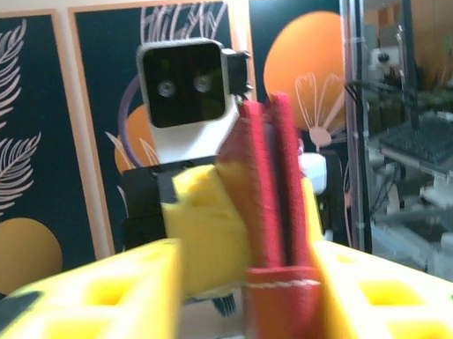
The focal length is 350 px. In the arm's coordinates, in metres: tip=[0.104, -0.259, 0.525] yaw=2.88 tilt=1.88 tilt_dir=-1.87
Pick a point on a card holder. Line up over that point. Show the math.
Card holder: at (277, 180)
Spot straight below the gripper: (245, 256)
Offset right in the picture ~ 0.010 m
Offset up in the picture ~ -0.003 m
Picture right, in the arm's axes = (cos(yaw), sin(yaw)) = (cos(2.88), sin(2.88)) = (-0.966, 0.259)
Picture up, in the arm's axes = (-sin(yaw), cos(yaw)) = (-0.259, -0.966)
Move = offset right * picture right + offset up * picture up = 0.010 * (-0.966, 0.259) + (-0.003) * (-0.259, -0.966) = (-0.009, 0.005) m
Target = tip + move = (0.104, -0.259) + (-0.009, 0.005) = (0.095, -0.254) m
Distance to move = sqrt((-0.009)**2 + 0.005**2) = 0.010 m
Already lined up (within 0.02 m)? 0.010 < 0.02, so yes
